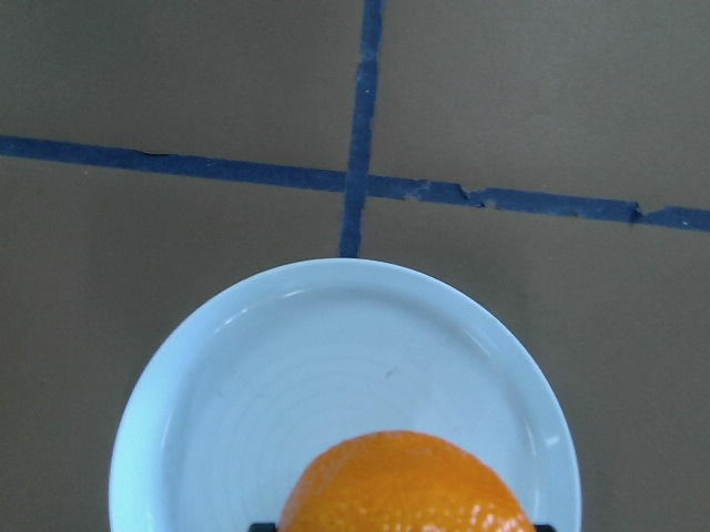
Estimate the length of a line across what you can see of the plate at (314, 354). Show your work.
True size ≈ 17.4 cm
Edges: (131, 395), (554, 395)
Size in the image = 554 − 131 = 423 px
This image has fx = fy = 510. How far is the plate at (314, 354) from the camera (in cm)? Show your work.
Depth = focal length × true size ÷ size in the image = 510 × 17.4 ÷ 423 = 21.0 cm
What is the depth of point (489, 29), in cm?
23.8
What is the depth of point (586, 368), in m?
0.223
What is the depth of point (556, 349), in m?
0.224
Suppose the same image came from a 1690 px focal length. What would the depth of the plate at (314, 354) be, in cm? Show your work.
Depth = focal length × true size ÷ size in the image = 1690 × 17.4 ÷ 423 = 69.5 cm
